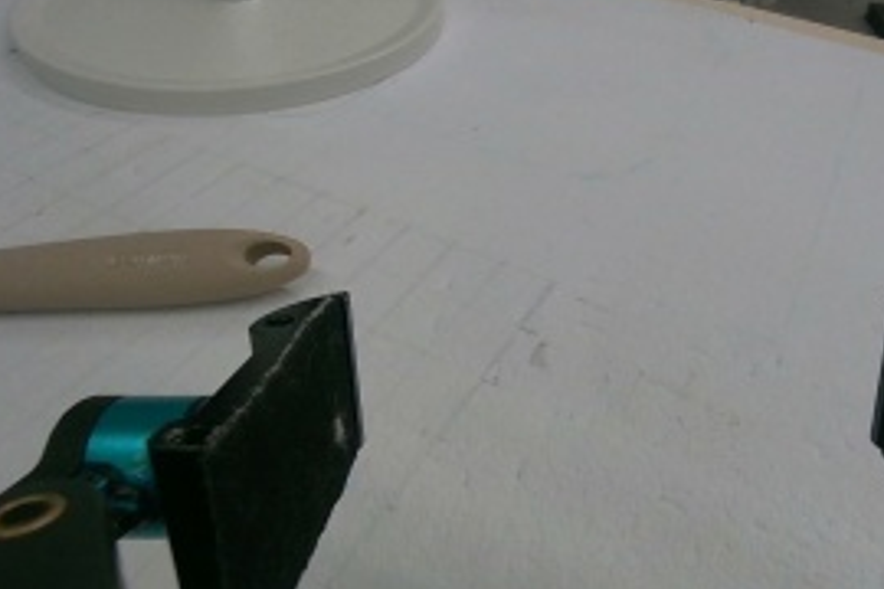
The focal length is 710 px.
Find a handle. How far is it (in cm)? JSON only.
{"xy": [198, 266], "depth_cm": 21.4}
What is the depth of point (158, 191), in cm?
26.2
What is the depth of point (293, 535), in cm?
7.9
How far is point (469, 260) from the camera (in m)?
0.244
